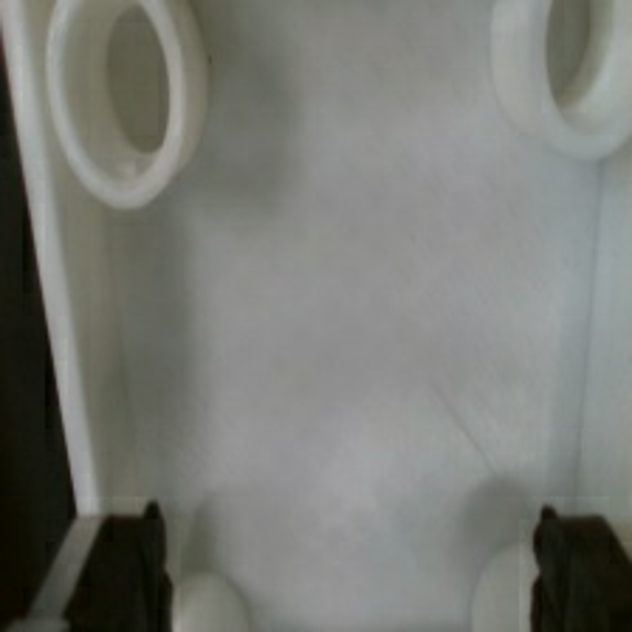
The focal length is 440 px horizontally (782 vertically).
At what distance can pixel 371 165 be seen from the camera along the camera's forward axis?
0.14 metres

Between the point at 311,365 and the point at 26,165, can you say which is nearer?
the point at 26,165

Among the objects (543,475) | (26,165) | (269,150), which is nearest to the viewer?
(26,165)

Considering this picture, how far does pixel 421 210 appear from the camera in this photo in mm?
138

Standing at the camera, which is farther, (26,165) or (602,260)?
(602,260)

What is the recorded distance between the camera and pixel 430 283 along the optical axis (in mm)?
143

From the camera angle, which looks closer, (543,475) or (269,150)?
(269,150)

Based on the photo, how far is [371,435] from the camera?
6.04 inches

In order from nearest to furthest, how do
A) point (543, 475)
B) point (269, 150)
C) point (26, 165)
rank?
1. point (26, 165)
2. point (269, 150)
3. point (543, 475)

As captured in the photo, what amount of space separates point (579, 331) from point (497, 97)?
0.05 metres

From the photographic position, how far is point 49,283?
11.9 cm

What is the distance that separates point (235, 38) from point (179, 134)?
2.9 centimetres

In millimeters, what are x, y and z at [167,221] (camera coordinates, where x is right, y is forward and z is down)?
(-47, 139, -16)

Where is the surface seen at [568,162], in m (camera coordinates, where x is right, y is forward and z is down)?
(0.075, 0.136, -0.025)

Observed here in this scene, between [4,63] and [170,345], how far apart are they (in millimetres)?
64

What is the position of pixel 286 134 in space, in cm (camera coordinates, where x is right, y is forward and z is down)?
(-1.0, 13.3, -3.0)

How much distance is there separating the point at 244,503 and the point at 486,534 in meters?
0.09

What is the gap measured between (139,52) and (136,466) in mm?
77

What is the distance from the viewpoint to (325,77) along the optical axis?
0.13 m

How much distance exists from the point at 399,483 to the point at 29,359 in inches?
4.96

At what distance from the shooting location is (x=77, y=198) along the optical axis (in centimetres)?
12.5

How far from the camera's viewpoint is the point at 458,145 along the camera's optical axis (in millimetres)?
134

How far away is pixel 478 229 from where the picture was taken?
13.9 centimetres
